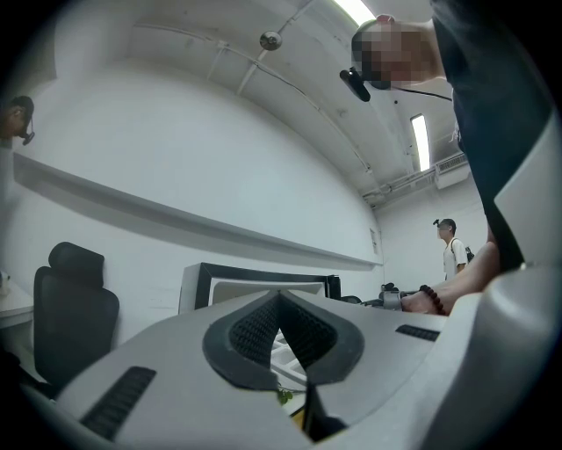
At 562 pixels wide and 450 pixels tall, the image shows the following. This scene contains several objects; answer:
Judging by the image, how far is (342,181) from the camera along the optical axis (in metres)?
2.244

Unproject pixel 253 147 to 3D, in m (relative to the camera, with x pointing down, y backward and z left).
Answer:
(-0.709, -1.101, 0.239)

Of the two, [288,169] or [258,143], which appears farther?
[288,169]

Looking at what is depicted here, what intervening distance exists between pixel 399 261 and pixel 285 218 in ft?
9.860

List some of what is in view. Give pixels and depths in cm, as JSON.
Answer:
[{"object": "fridge", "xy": [255, 286], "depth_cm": 26.2}]

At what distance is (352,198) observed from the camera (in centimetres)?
230.2

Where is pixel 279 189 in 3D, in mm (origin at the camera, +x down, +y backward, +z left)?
(-309, -1140, -2)

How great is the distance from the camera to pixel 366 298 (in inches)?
69.37

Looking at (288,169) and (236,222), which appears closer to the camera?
(236,222)

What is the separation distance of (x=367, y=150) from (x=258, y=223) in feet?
8.014

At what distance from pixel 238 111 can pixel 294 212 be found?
4.070 ft

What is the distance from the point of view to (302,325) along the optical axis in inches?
2.84

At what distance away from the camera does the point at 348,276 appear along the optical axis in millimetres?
1590

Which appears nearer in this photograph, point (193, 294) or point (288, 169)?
point (193, 294)

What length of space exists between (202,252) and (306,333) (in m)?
0.827

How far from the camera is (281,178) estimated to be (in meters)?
1.196

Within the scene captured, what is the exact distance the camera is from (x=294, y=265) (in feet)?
3.686

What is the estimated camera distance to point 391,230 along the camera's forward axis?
8.749ft
